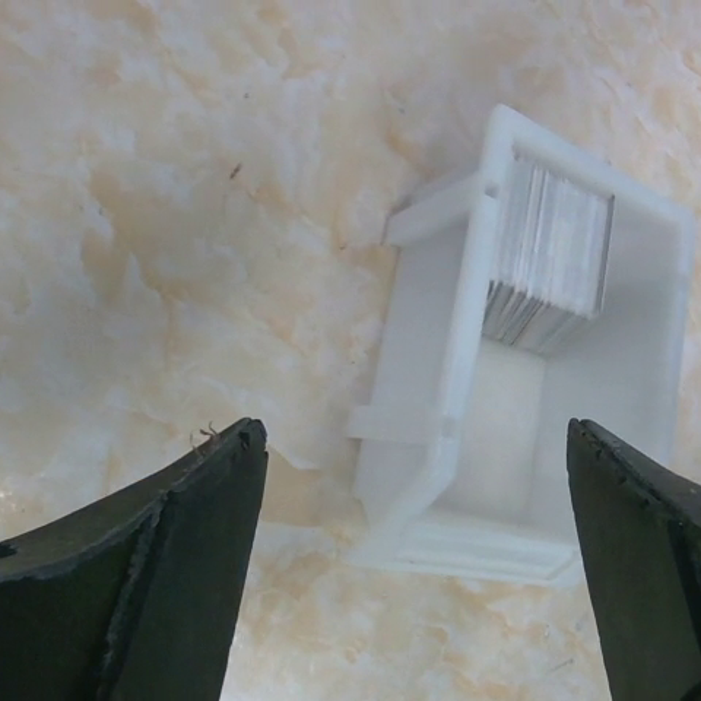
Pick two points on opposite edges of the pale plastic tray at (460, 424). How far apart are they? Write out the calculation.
Physical size: about 18.5 cm
Edge pixels: (487, 577), (557, 137)
Apparent size = sqrt((557 - 487)^2 + (577 - 137)^2) = 446 px
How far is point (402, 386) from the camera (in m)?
0.252
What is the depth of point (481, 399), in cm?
31.8
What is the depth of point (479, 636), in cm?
30.8
